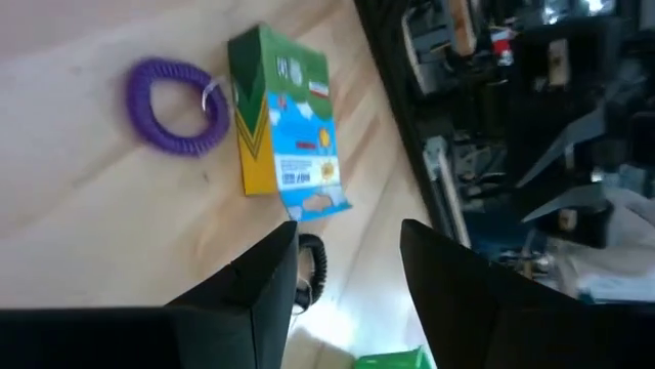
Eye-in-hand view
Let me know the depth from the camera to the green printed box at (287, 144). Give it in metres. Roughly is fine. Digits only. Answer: 0.20
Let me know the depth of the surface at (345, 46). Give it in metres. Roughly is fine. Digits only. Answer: 0.34
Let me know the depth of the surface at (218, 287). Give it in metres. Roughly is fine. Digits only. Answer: 0.06
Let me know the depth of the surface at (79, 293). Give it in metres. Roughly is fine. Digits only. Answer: 0.12
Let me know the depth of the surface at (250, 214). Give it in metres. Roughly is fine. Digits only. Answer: 0.20
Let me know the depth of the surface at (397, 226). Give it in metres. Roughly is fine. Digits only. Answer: 0.41
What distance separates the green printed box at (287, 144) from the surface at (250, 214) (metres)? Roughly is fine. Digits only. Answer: 0.05
